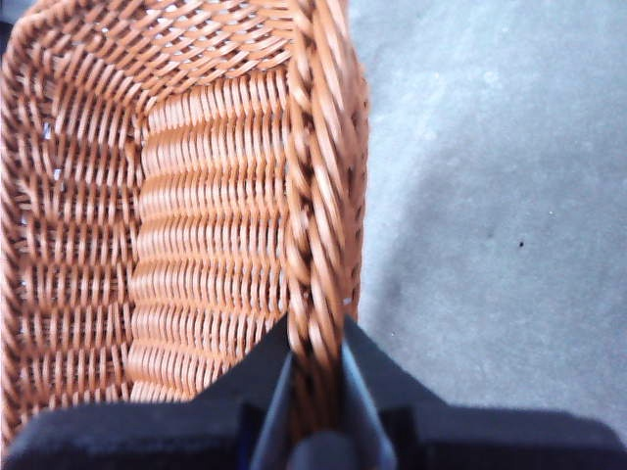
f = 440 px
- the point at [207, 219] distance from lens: 212 millimeters
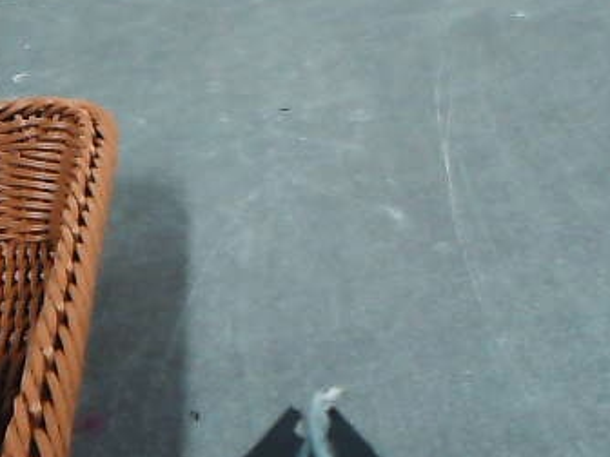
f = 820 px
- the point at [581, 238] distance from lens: 361 millimeters
